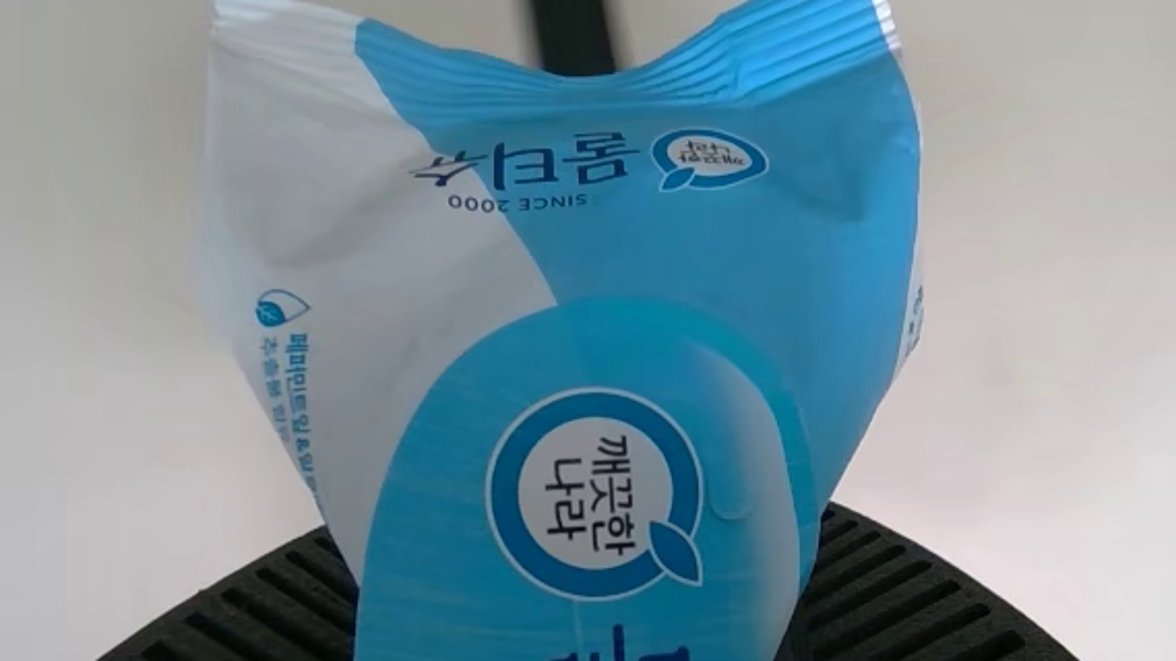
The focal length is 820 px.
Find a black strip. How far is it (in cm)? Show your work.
Position in the image: (567, 5)
Endpoints: (534, 22), (603, 9)
Span in pixels = sqrt((603 - 534)**2 + (22 - 9)**2) = 70 px
True span ~ 1.5 cm
Distance from the camera = focal length * true span / span in pixels = 820 * 1.5 / 70 = 17.6 cm
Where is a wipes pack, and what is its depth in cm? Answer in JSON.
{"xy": [608, 463], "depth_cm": 7.4}
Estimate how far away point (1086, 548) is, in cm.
19.5
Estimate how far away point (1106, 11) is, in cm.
17.9
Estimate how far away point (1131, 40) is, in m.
0.180
